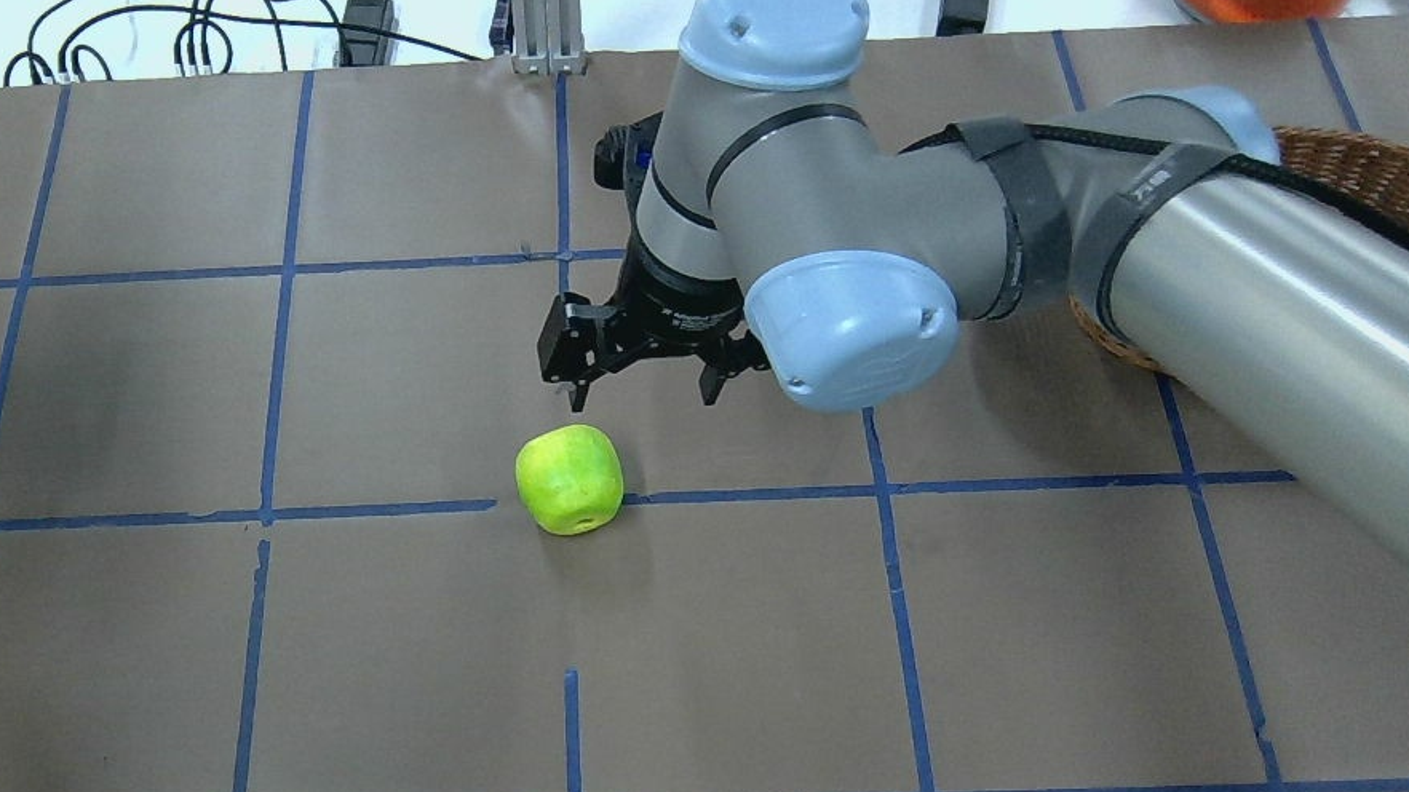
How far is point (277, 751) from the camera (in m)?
0.81
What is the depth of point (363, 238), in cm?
99.9
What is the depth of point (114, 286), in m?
1.00
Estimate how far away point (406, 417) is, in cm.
92.5
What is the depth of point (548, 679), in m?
0.83
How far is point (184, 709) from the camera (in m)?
0.83
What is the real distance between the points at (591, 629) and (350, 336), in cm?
33.6
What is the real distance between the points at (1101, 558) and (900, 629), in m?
0.16
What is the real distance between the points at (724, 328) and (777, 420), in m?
0.28
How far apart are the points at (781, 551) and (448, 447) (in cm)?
27.9
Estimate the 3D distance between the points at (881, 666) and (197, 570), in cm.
52.7
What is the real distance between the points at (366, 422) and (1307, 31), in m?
0.94
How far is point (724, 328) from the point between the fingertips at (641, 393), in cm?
13.0
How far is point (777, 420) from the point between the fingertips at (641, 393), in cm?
18.8
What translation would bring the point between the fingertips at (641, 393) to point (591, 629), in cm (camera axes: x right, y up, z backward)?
-3.0, -16.9, -7.9
